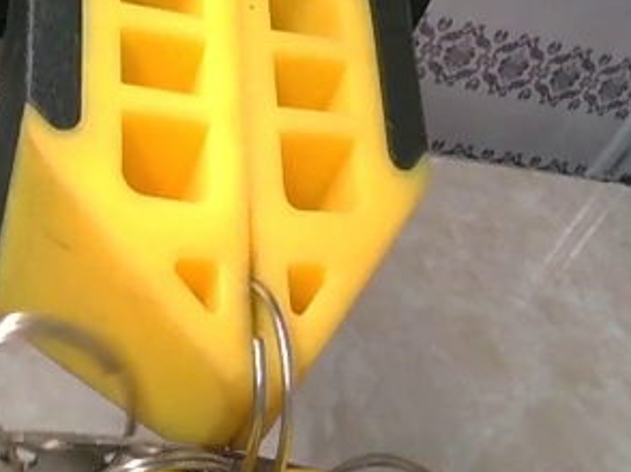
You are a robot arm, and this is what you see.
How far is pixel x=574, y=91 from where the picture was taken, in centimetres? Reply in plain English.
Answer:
Pixel x=574, y=91 is at a depth of 87.0 cm.
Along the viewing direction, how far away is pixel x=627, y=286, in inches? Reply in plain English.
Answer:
The distance from the camera to pixel x=627, y=286 is 29.7 in.
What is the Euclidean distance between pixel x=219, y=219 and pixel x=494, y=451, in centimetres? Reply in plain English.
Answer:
Pixel x=494, y=451 lies at a distance from pixel x=219, y=219 of about 51.0 cm.
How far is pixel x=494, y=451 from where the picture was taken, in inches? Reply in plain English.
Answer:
Measured from the camera, pixel x=494, y=451 is 22.3 in away.
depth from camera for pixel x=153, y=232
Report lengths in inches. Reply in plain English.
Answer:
The estimated depth of pixel x=153, y=232 from the camera is 3.5 in.
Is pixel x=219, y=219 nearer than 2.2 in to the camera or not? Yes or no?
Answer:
No
